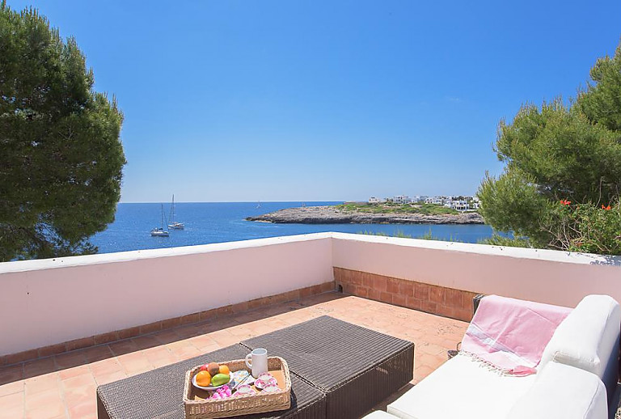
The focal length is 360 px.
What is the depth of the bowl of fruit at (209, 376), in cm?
178.9
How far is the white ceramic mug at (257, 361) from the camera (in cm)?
189.4
